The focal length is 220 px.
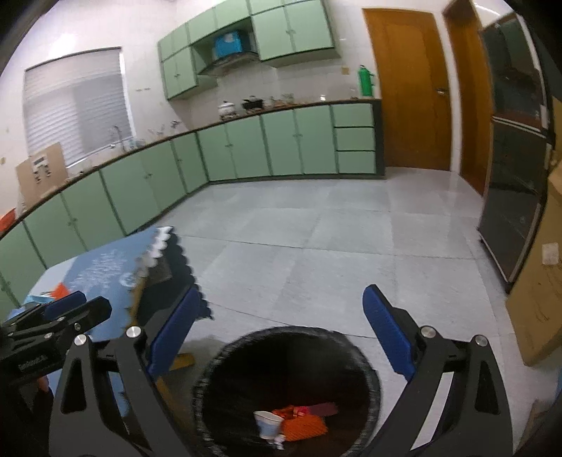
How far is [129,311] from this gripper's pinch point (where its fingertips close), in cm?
27.9

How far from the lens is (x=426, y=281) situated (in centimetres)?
77.5

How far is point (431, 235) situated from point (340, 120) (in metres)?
1.278

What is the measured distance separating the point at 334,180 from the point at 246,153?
101.5 cm

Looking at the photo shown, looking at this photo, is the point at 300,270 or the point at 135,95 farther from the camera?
the point at 135,95

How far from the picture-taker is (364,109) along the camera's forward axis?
158.2 cm

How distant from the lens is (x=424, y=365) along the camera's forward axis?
50mm

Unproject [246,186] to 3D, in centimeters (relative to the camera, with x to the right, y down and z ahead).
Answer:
(-38.6, -48.0, 230.4)

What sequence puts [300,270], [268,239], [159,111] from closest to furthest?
[300,270] < [268,239] < [159,111]

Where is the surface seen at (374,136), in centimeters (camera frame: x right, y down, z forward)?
(83.5, -84.4, 168.0)

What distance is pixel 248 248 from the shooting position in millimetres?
1254

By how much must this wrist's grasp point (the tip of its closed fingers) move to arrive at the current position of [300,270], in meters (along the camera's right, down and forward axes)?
(0.085, 0.156, 0.887)

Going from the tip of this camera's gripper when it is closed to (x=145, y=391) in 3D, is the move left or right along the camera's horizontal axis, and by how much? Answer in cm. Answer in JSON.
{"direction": "left", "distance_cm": 4.2}

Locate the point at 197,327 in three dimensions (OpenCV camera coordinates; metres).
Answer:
(-0.359, 0.412, 0.800)

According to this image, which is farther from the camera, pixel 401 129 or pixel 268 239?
pixel 401 129

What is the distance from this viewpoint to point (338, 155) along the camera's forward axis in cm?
191.2

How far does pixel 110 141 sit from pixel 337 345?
274.1cm

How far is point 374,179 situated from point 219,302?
1.732 meters

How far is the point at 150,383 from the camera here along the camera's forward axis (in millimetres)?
44

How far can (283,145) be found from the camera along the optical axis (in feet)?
6.744

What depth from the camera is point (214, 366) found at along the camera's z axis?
1.167 feet

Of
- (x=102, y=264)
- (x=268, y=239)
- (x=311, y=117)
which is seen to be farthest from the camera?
(x=311, y=117)

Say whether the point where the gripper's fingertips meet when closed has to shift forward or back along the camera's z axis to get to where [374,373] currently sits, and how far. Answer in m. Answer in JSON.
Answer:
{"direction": "forward", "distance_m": 0.162}

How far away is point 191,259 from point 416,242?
1325 mm

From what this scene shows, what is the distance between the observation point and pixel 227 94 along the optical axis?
2427mm

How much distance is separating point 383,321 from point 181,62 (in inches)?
125.90

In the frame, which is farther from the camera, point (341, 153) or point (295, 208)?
point (341, 153)
